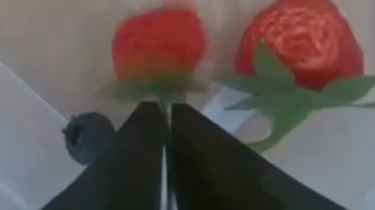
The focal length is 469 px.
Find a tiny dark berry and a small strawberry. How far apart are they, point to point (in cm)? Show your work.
Tiny dark berry: at (87, 136), depth ≈ 12.9 cm
Small strawberry: at (158, 43), depth ≈ 12.4 cm
Gap in the image plane ≈ 3.2 cm
Depth gap = 12.9 - 12.4 = 0.5 cm
Distance = √(gap in the image plane² + depth gap²) = √(3.2² + 0.5²) = 3.2 cm
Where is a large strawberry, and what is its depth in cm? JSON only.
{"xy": [310, 39], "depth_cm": 10.8}
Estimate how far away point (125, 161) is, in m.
0.079
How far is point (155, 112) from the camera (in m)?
0.108
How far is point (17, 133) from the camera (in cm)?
14.2
